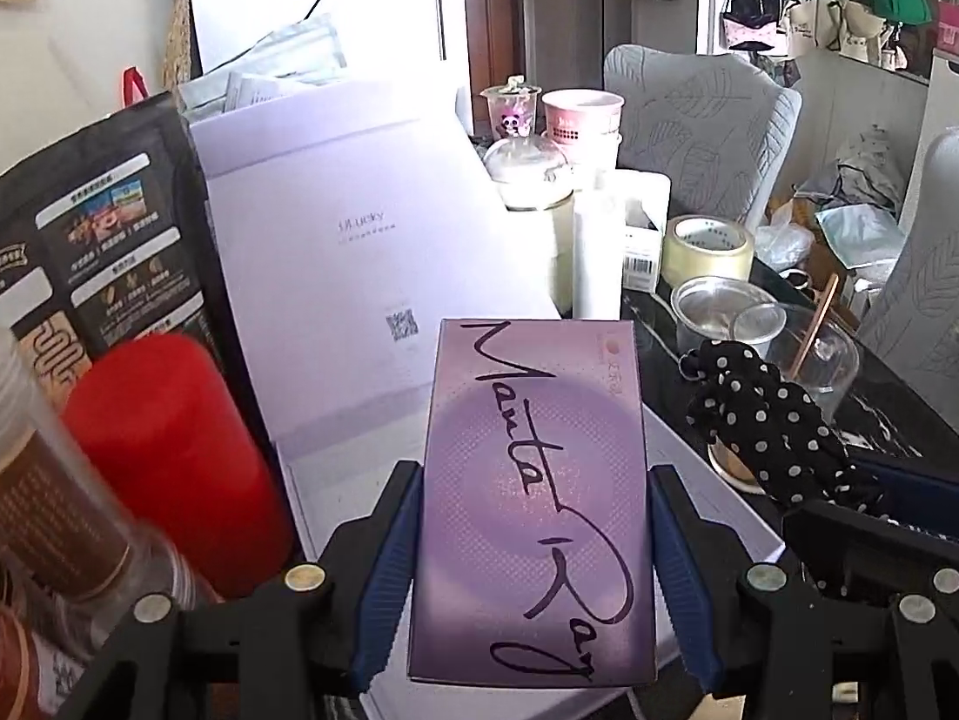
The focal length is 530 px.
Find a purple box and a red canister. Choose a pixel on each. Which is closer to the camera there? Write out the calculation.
Purple box: pixel (533, 558), depth ≈ 10.2 cm
Red canister: pixel (151, 413), depth ≈ 20.8 cm
Comparison: 10.2 < 20.8
Answer: purple box
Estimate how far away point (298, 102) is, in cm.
35.3
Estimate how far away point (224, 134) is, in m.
0.336
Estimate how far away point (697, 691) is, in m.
0.232
